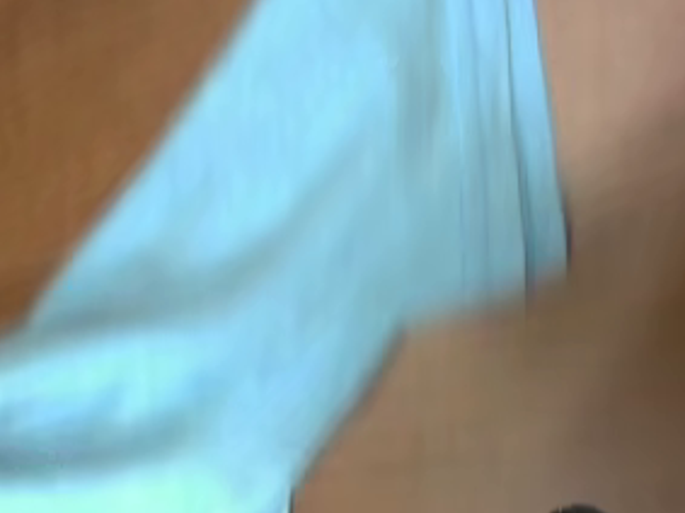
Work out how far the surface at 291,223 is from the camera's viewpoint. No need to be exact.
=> 24 cm
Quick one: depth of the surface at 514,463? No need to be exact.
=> 23 cm
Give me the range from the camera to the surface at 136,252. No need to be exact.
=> 26 cm
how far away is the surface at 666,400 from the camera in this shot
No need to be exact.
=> 22 cm
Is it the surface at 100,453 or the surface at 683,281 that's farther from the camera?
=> The surface at 100,453
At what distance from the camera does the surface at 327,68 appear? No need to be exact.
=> 23 cm
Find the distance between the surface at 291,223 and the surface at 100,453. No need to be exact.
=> 10 cm
